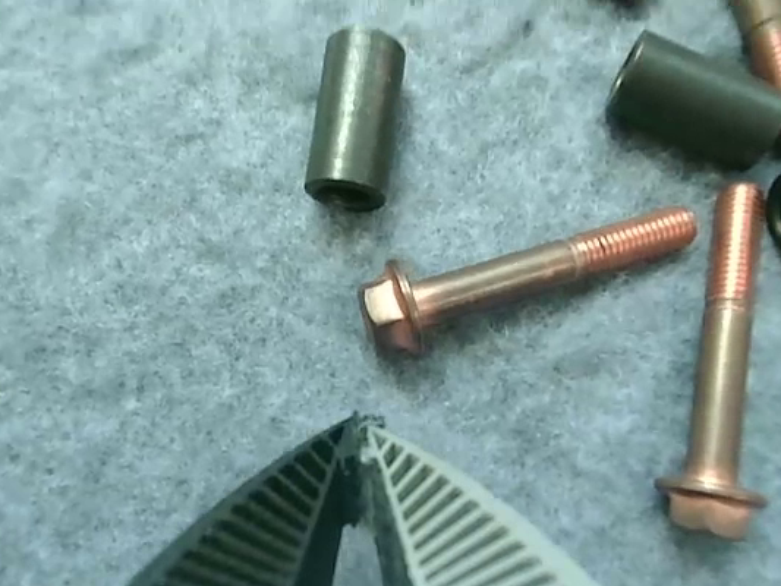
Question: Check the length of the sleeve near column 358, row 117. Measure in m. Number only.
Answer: 0.037

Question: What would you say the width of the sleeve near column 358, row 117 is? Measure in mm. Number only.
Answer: 17

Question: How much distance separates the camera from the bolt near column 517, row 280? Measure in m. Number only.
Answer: 0.138

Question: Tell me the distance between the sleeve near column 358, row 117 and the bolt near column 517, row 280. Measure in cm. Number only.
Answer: 4.7

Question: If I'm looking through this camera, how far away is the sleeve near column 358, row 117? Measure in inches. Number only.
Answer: 5.4

